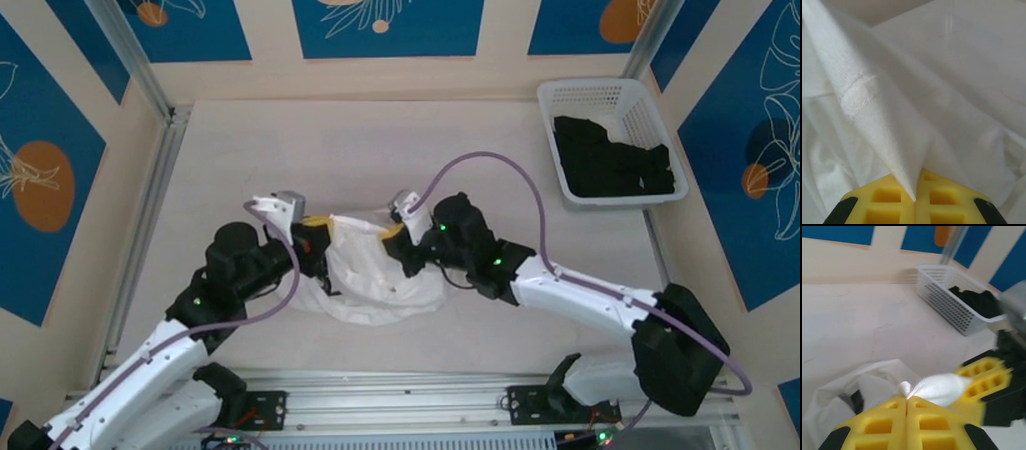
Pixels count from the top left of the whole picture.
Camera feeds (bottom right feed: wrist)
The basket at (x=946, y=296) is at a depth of 61 centimeters.
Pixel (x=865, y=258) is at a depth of 61 centimeters.
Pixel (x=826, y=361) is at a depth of 37 centimeters.
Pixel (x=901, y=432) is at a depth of 6 centimeters.
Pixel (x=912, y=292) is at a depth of 73 centimeters.
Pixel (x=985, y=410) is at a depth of 16 centimeters.
